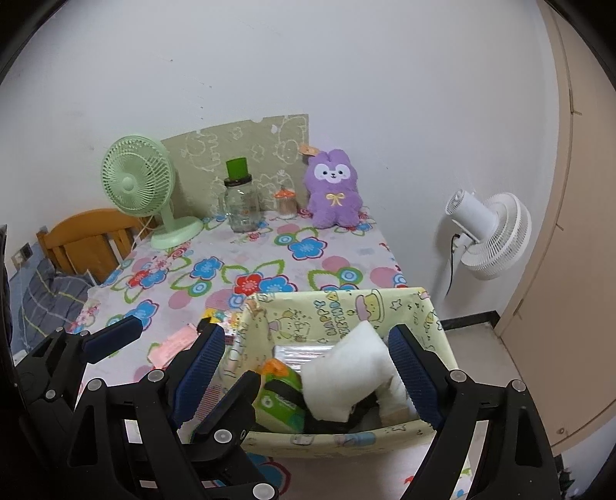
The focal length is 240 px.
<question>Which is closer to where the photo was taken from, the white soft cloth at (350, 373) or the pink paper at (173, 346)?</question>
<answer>Looks like the white soft cloth.</answer>
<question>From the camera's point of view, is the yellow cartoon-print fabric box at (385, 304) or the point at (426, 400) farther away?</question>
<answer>It would be the yellow cartoon-print fabric box at (385, 304).</answer>
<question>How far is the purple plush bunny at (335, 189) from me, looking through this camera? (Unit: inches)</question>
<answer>21.6 inches.</answer>
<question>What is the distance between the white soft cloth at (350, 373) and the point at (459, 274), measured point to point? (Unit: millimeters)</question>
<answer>Roughly 943 millimeters.</answer>
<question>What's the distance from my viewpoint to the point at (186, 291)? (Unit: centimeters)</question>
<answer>It's roughly 41.3 centimeters from the lens.</answer>
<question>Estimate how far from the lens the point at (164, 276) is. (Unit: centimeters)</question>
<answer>Somewhere near 46.0 centimeters.</answer>
